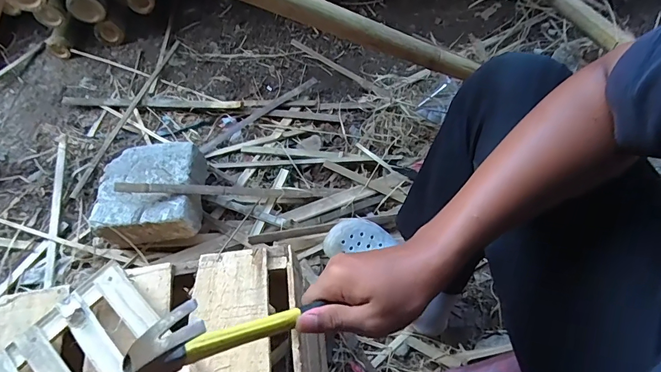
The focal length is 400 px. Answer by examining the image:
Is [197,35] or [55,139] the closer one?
[55,139]

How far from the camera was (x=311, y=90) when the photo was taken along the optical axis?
3.543 ft

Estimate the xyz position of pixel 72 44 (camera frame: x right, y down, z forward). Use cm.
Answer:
(-72.8, -40.0, 114.2)

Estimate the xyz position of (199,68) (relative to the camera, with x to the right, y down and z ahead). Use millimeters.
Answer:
(-370, -332, 1141)

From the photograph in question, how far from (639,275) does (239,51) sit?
3.497ft

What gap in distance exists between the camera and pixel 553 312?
18.32 inches

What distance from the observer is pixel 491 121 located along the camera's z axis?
0.475 meters

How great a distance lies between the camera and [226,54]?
116.4cm

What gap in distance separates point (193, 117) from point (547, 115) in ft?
2.882

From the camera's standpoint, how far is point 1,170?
981mm

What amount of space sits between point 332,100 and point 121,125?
0.540 m

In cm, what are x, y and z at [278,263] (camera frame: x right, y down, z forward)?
(-6.3, 9.4, 49.0)

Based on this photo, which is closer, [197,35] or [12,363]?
[12,363]

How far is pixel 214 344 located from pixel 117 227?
60.5 centimetres

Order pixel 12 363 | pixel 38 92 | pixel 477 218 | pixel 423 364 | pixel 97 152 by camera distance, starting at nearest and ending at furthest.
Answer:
pixel 477 218 < pixel 12 363 < pixel 423 364 < pixel 97 152 < pixel 38 92

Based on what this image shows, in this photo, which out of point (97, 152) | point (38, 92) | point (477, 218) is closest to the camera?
point (477, 218)

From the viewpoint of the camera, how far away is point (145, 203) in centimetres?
79.2

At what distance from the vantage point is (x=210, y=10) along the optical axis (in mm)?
1221

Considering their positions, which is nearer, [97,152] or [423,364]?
[423,364]

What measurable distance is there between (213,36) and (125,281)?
917 mm

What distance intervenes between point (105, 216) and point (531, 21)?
3.879 feet

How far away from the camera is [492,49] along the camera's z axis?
109.8 centimetres

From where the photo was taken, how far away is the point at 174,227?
0.801 m
